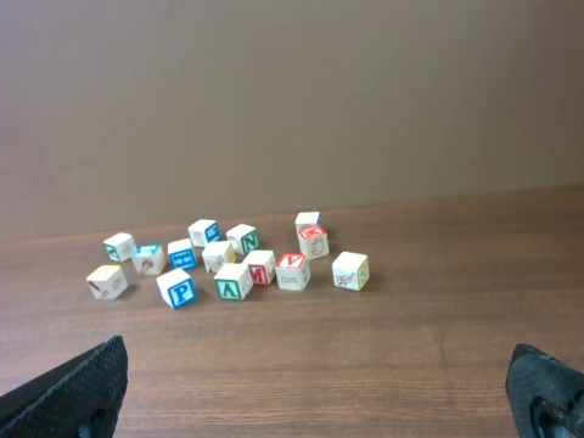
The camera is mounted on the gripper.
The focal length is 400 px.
Report the depth value at the spot at pixel column 323, row 349.
1: 250 millimeters
2: 354 millimeters
2: 354 millimeters
Report the depth value at the spot at pixel column 396, row 413.
1: 129 millimeters
2: 59 millimeters
3: 283 millimeters
3: 283 millimeters
Report the depth value at the spot at pixel column 195, row 228.
1: 572 millimeters
2: 1066 millimeters
1: 572 millimeters
Report the depth value at the spot at pixel column 257, row 332.
1: 225 millimeters
2: 391 millimeters
2: 391 millimeters
